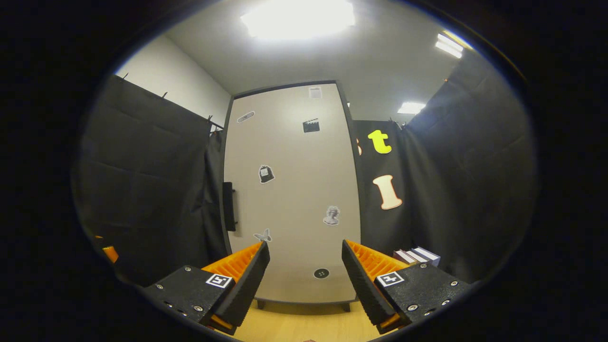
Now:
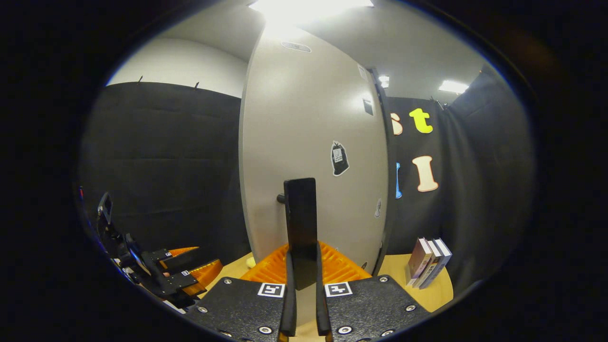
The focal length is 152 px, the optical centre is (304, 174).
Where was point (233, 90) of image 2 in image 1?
[196, 107]
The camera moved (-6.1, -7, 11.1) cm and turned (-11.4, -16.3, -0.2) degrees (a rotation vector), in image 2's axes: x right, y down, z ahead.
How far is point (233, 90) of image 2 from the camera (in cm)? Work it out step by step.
In image 1: (196, 107)
Lens distortion: too large to triangulate
Depth ~ 153.3 cm
